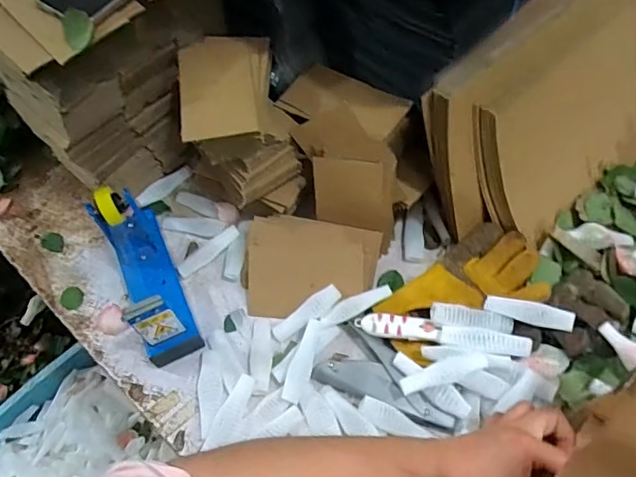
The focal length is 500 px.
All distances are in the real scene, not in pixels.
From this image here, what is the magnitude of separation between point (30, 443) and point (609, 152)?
123.4 centimetres

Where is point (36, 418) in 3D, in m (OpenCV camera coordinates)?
(-0.636, 0.406, 1.119)

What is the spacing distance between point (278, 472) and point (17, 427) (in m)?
1.056

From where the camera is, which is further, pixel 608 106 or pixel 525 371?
pixel 608 106

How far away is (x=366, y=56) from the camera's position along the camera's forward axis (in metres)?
0.598

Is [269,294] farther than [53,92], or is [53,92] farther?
[269,294]

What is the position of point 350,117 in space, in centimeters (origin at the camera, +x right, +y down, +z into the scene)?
(3.6, -13.3, 54.4)

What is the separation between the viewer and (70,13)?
47.5 centimetres

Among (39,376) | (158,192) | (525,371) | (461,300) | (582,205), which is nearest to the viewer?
(525,371)

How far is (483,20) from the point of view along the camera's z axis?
485 millimetres

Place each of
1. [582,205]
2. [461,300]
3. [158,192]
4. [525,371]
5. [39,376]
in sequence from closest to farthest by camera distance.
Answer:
[525,371], [461,300], [582,205], [158,192], [39,376]

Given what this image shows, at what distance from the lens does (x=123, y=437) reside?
1088 mm

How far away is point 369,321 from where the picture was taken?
1.843 feet

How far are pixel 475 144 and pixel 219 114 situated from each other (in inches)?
10.92

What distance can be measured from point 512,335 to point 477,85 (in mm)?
261

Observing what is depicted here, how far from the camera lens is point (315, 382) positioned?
0.539 metres

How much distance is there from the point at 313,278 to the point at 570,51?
40.8cm

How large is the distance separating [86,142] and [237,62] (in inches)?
8.11

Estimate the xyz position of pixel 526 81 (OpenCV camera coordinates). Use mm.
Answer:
(227, -172, 541)

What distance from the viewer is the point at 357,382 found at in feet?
1.760

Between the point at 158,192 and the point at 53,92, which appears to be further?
the point at 158,192

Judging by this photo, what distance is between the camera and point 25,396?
1.111 m

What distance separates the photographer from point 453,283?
1.865 ft
